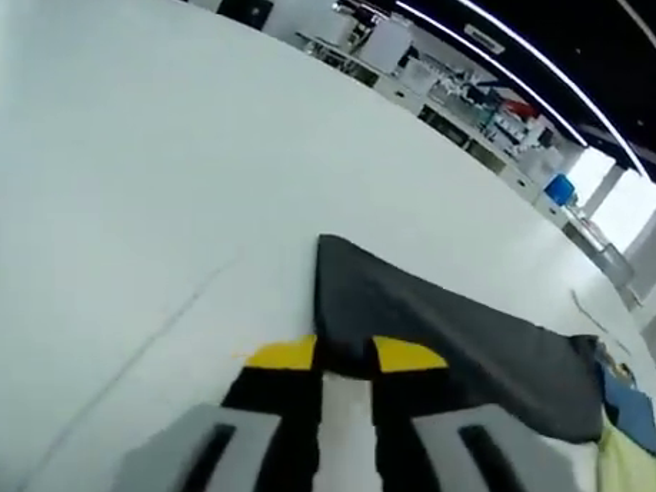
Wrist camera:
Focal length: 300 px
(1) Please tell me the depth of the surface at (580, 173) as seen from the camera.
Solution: 482.0cm or so.
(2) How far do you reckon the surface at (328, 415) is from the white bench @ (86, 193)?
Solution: approx 16.0cm
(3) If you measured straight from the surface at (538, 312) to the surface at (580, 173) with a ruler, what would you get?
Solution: About 724.0cm, straight-line.
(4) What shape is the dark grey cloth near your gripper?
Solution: It is a long, roughly rectangular strip.
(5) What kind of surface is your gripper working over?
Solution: It is working over a smooth, white tabletop.
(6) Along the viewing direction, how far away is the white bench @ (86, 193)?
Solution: Around 12.1cm.
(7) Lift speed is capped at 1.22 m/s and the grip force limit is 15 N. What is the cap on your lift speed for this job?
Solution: My lift speed is capped at 1.22 m/s.
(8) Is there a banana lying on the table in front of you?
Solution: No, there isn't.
